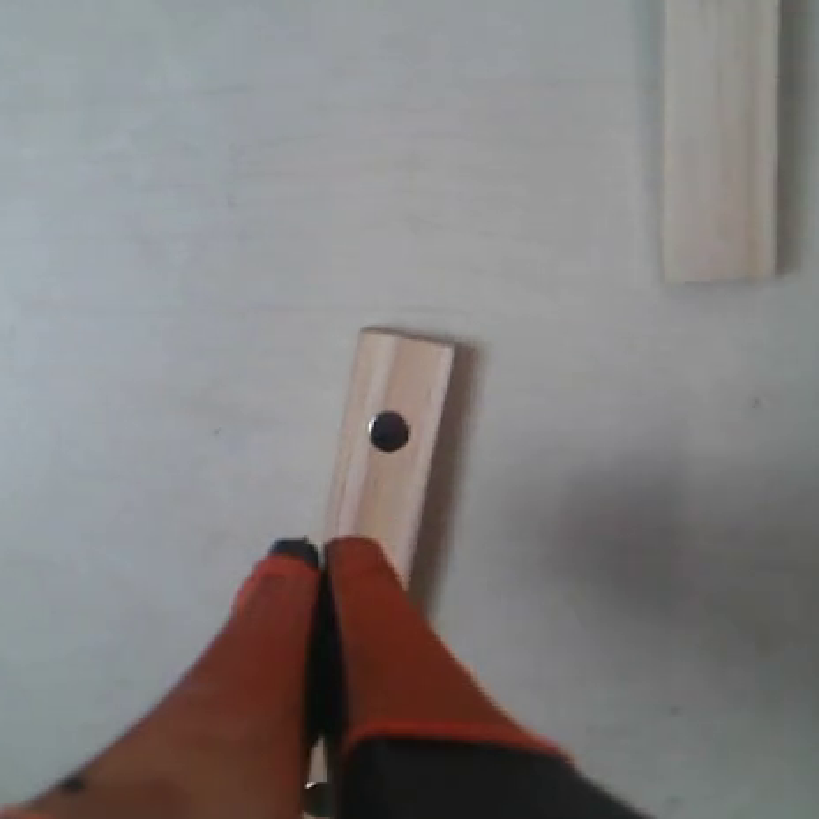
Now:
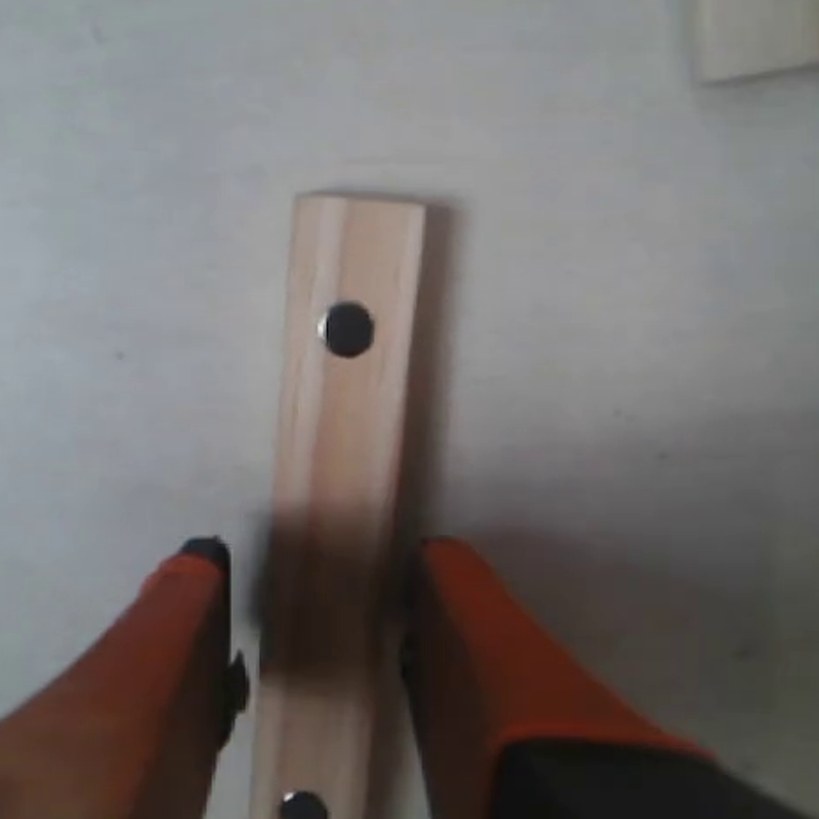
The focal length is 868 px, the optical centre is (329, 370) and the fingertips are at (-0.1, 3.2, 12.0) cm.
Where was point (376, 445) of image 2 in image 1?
[403, 518]
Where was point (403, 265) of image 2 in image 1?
[435, 388]
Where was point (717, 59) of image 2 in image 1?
[676, 269]
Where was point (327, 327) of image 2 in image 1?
[374, 428]
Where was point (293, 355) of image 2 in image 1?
[346, 446]
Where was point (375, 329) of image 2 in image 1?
[409, 433]
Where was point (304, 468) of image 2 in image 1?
[349, 528]
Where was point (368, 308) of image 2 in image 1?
[405, 417]
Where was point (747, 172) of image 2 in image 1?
[696, 348]
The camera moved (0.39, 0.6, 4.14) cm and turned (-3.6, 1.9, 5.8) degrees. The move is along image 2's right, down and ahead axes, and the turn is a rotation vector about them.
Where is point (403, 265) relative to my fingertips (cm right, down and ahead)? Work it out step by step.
Match in image 1: (435, 388)
Lens distortion: small
Without the rotation = (435, 388) rotated by (3.6, -1.9, -5.8) degrees = (405, 324)
Disparity in y = 324 − 265 = 59 px
Pixels from centre = 324 − 370 = -46 px
Depth = (focal length × move down − pixels from centre × move ahead) / disparity = (868 × 0.6 − (-46) × 4.14) / 59 = (520.8 − (-190.44)) / 59 = 711.24 / 59 = 12.1 cm
Right of the camera = (x − centre x) × depth / focal length = (403 − 329) × 12.1 / 868 = 1.0 cm
Down from the camera = (y − centre y) × depth / focal length = (265 − 370) × 12.1 / 868 = -1.5 cm
From the fingertips = (right, down, depth) − fingertips = (1.0, -1.5, 12.1) − (-0.1, 3.2, 12.0) = (1.1, -4.7, 0.1) cm
Between the fingers? no
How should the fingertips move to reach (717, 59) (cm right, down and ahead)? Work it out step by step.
Match in image 1: (676, 269)
Lens distortion: small
Without the rotation = (676, 269) rotated by (3.6, -1.9, -5.8) degrees = (632, 182)
Disparity in y = 182 − 59 = 123 px
Pixels from centre = 182 − 370 = -188 px
Depth = (focal length × move down − pixels from centre × move ahead) / disparity = (868 × 0.6 − (-188) × 4.14) / 123 = (520.8 − (-778.32)) / 123 = 1299.12 / 123 = 10.6 cm
Right of the camera = (x − centre x) × depth / focal length = (717 − 329) × 10.6 / 868 = 4.7 cm
Down from the camera = (y − centre y) × depth / focal length = (59 − 370) × 10.6 / 868 = -3.8 cm
From the fingertips = (right, down, depth) − fingertips = (4.7, -3.8, 10.6) − (-0.1, 3.2, 12.0) = (4.8, -7.0, -1.4) cm
Between the fingers? no
